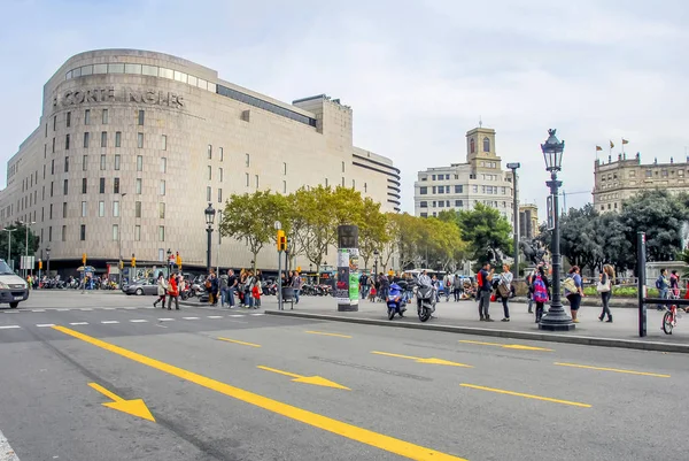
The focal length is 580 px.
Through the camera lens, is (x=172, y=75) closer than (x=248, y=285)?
No

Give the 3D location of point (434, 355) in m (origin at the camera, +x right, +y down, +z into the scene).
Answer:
(1.77, 2.45, 11.34)

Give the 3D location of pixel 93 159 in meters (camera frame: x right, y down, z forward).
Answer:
(-31.89, -9.05, 73.56)

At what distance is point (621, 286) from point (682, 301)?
70.2ft

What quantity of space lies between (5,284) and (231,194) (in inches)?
2012

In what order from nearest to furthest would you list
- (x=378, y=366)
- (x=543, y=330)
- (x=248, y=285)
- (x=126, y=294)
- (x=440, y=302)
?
(x=378, y=366), (x=543, y=330), (x=248, y=285), (x=440, y=302), (x=126, y=294)

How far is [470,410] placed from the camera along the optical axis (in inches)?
261

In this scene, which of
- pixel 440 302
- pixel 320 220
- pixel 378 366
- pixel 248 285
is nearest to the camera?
pixel 378 366

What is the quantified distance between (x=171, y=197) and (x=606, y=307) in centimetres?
6608

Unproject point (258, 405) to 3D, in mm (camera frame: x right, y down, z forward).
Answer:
(-1023, 2087, 6922)

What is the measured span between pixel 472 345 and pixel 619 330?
4.82m

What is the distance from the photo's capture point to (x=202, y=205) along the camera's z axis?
79.7 metres

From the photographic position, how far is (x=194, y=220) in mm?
78375

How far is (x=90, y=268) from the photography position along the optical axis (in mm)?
69312

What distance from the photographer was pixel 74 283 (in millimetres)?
67875

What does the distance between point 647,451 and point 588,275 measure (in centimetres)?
7071

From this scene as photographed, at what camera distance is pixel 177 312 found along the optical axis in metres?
25.3

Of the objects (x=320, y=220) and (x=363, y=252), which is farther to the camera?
(x=363, y=252)

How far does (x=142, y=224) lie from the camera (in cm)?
7419

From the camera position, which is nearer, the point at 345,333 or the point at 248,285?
the point at 345,333

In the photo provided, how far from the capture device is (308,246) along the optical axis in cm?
6962

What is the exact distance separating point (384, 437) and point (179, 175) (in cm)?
7543

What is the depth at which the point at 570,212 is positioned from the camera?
202 feet
